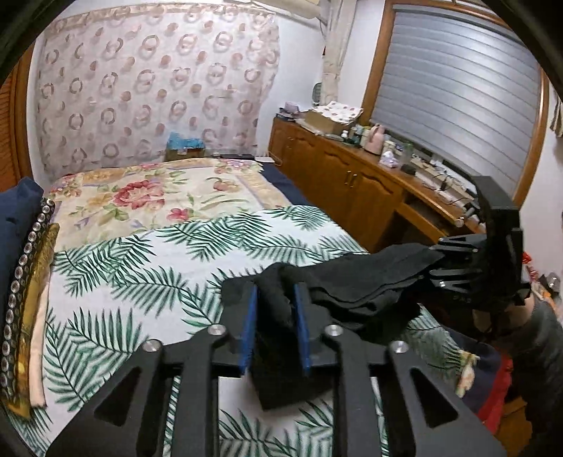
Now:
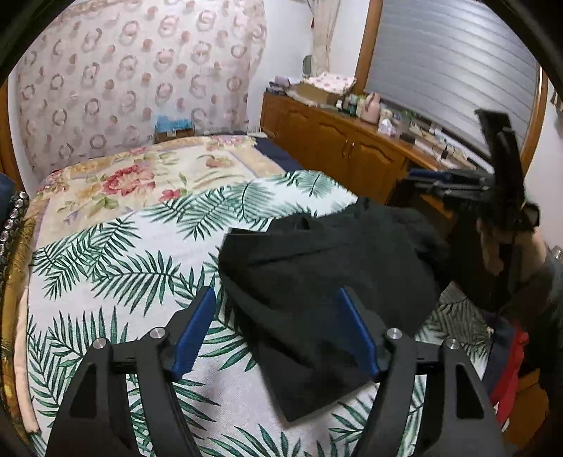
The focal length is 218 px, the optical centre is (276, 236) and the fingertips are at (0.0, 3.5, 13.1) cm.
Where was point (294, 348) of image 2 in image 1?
[272, 350]
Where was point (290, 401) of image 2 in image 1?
[264, 391]
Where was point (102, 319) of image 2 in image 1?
[120, 317]
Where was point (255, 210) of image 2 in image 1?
[253, 240]
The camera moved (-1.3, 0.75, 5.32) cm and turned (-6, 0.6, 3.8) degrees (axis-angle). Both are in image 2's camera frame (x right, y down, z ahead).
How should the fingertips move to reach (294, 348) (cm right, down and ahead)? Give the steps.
Match in image 1: (272, 350)
Lens distortion: too large to triangulate
Estimated depth ≈ 13.5 cm
Right of the camera ≈ 1.2 cm
Down from the camera ≈ 7.7 cm
From the fingertips = (right, down, depth) − fingertips = (1.2, 7.7, 13.5) − (0.0, 3.5, 13.1) = (1.2, 4.2, 0.4) cm
Is that point where the fingertips would close? no
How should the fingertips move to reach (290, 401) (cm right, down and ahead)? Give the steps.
Match in image 1: (264, 391)
Lens distortion: large, but it has little effect on this depth
With the camera's turn undone = (264, 391) rotated by (6, -0.6, -3.8) degrees = (271, 359)
Shift in y = 359 − 401 = -42 px
Pixels from centre = 359 − 236 = 123 px
Depth = (focal length × move down − pixels from centre × move ahead) ÷ shift = (218 × 0.75 − 123 × 5.32) ÷ (-42) = (163.5 − 654.36) ÷ (-42) = -490.86 ÷ (-42) = 11.7 cm
Right of the camera ≈ 0.9 cm
Down from the camera ≈ 11.3 cm
From the fingertips = (right, down, depth) − fingertips = (0.9, 11.3, 11.7) − (0.0, 3.5, 13.1) = (0.9, 7.8, -1.4) cm
Is that point where the fingertips would close? no
